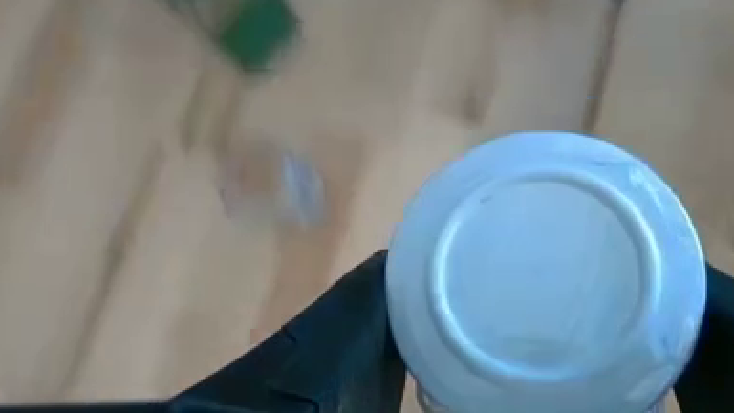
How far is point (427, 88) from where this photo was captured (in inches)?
13.37

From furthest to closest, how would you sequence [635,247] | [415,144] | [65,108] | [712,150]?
1. [65,108]
2. [415,144]
3. [712,150]
4. [635,247]

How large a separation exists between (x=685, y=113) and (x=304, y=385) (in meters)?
0.267

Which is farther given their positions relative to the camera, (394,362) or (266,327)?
(266,327)

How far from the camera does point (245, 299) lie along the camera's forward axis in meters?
0.346

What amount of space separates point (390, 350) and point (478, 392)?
0.014 m

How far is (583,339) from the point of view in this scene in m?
0.077

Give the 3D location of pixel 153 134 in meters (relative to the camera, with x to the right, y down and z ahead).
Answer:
(-0.115, -0.040, 0.364)

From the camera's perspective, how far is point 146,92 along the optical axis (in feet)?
1.205

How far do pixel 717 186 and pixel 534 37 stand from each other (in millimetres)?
128

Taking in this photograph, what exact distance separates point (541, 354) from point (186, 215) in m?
0.302

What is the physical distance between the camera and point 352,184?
0.342 meters

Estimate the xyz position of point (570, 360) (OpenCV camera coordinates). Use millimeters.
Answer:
(26, 20, 77)

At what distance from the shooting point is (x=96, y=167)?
1.206ft

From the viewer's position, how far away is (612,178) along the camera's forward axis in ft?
0.271

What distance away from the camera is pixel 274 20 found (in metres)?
0.323

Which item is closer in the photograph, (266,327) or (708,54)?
(708,54)

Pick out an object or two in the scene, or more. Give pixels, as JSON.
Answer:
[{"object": "white-capped clear jar", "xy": [545, 283]}]
